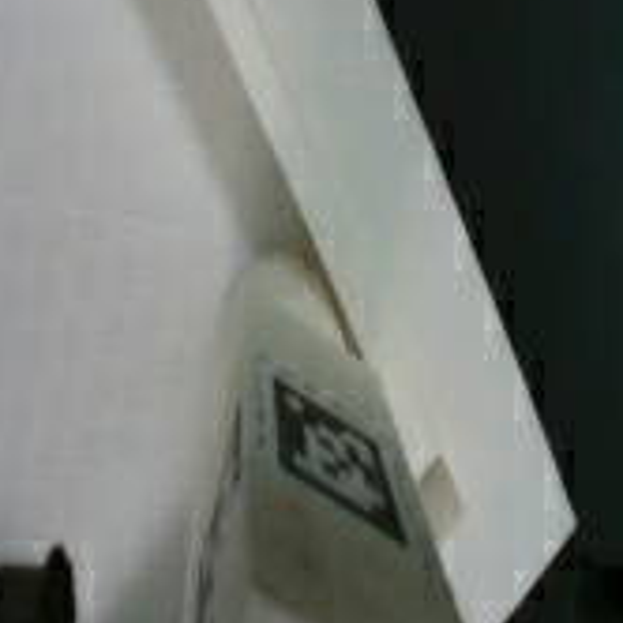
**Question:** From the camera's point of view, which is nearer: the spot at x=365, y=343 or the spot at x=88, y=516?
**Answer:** the spot at x=365, y=343

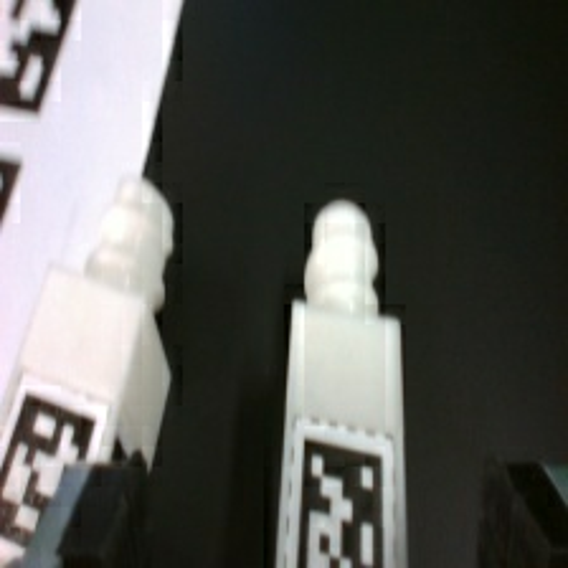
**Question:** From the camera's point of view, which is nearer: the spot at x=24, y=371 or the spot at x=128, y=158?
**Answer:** the spot at x=24, y=371

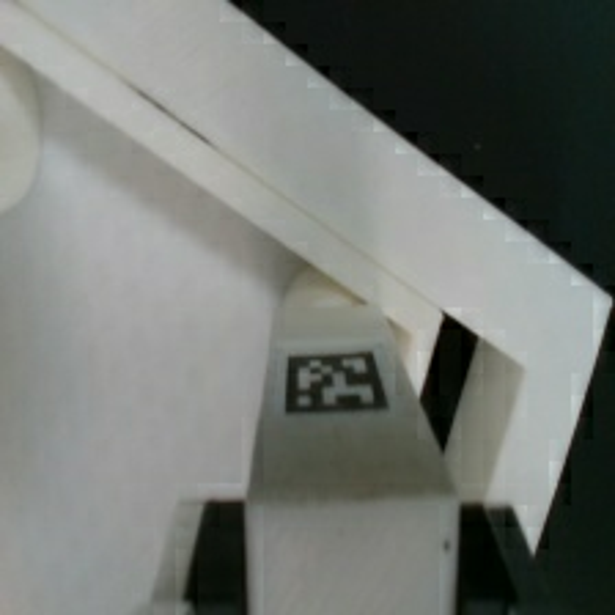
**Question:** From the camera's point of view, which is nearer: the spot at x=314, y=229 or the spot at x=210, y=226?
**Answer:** the spot at x=314, y=229

